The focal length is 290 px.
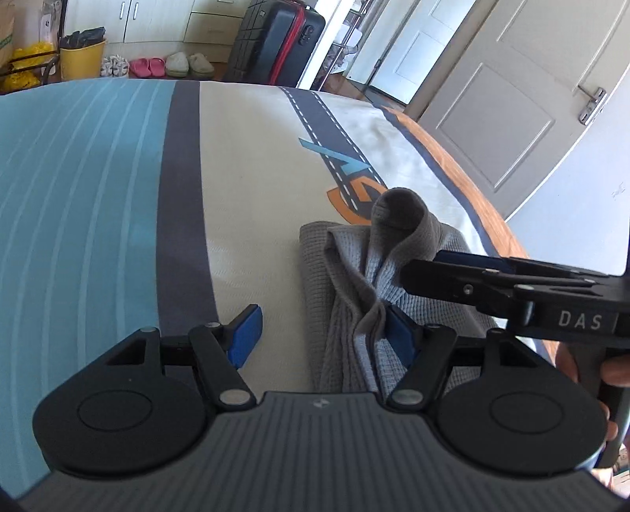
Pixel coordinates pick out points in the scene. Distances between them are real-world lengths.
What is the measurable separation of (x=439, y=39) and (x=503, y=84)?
0.97m

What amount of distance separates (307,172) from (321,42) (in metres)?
0.95

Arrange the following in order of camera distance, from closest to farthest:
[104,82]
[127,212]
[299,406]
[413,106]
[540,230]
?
[299,406], [127,212], [104,82], [540,230], [413,106]

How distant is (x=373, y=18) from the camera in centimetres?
173.2

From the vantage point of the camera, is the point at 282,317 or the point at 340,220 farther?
the point at 340,220

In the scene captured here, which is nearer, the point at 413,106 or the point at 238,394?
the point at 238,394

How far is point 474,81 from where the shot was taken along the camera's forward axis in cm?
131.1

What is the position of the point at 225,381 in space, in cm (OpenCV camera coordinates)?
(-2.4, 3.2, 6.9)

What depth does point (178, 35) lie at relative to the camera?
107.9 centimetres

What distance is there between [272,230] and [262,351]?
0.313 feet

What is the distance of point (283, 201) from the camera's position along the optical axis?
0.24 metres

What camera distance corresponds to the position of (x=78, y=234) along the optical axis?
14.7cm

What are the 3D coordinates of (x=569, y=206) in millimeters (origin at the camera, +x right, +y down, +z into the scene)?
(1252, -260, 1060)

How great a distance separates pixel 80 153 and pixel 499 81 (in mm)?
1805

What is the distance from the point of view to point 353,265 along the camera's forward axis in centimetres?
16.6

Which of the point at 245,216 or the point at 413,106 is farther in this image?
the point at 413,106

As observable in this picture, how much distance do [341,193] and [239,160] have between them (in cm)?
10.4

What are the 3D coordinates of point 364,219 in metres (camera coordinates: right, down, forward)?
(0.041, -0.035, 0.269)

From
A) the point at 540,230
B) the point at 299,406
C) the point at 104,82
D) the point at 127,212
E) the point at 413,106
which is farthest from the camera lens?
the point at 413,106

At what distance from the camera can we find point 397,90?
7.108 ft

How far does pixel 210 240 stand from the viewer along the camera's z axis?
191mm

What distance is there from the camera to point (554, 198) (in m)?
1.11

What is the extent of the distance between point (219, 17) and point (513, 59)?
5.322 ft
